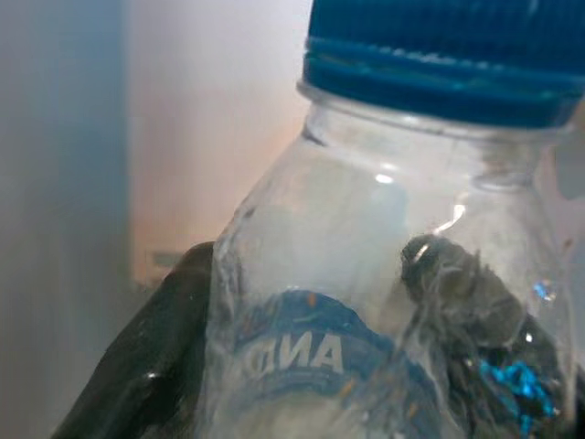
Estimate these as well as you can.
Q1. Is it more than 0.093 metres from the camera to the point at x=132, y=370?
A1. No.

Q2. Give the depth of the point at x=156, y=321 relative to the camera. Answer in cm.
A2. 6.5 centimetres.

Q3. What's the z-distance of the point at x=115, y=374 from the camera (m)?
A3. 0.058 metres.

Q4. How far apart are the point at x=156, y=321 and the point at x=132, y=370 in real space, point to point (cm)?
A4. 0.9 centimetres.

